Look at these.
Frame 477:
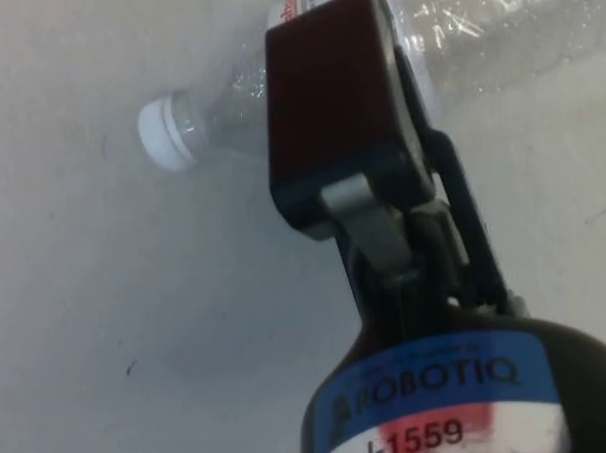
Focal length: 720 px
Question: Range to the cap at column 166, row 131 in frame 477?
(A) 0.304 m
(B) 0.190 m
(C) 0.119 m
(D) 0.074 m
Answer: (A)

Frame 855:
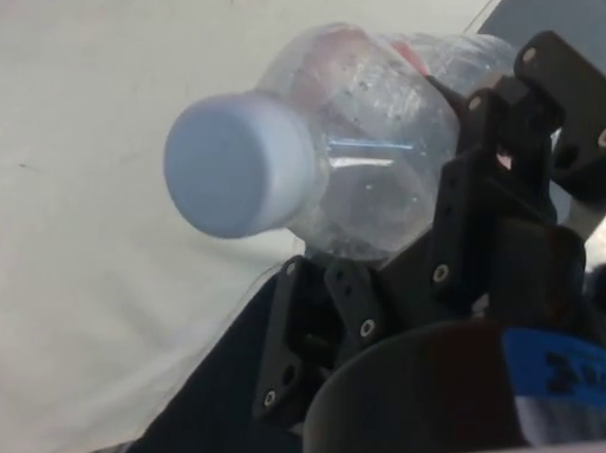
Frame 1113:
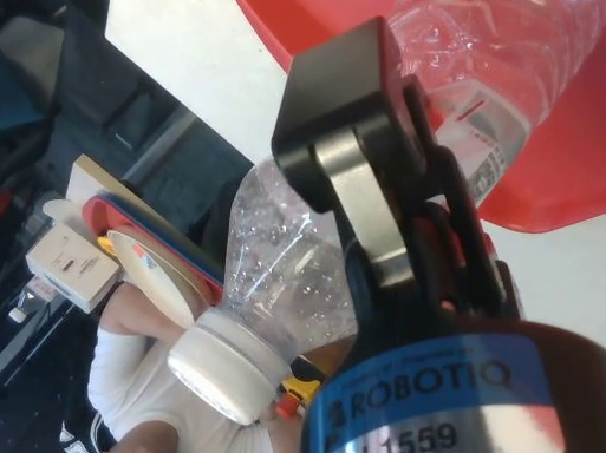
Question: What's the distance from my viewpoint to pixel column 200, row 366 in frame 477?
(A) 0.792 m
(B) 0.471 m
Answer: (B)

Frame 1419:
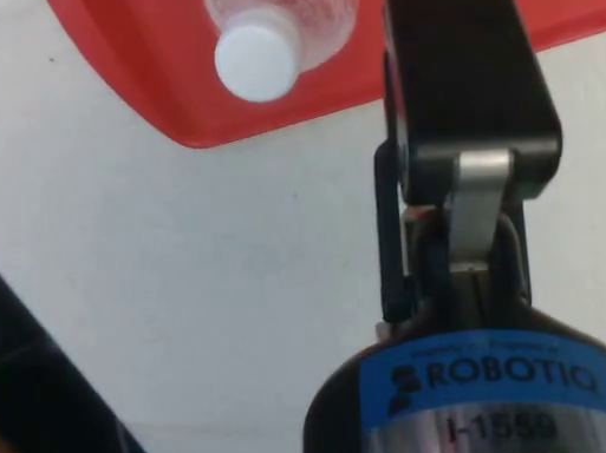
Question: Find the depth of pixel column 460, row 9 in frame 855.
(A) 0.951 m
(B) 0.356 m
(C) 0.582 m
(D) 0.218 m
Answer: (C)

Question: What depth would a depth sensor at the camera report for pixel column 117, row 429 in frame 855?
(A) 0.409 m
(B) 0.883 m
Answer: (B)

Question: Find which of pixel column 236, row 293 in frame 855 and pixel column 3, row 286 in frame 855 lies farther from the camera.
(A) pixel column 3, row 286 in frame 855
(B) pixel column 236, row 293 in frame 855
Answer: (B)

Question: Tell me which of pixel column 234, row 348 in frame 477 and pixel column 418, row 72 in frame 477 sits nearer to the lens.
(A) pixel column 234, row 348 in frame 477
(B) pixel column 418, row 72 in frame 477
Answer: (B)

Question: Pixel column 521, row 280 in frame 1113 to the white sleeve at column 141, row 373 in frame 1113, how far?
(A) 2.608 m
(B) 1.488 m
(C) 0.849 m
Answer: (B)

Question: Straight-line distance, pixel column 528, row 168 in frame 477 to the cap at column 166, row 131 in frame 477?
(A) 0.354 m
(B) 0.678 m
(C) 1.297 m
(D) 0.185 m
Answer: (D)

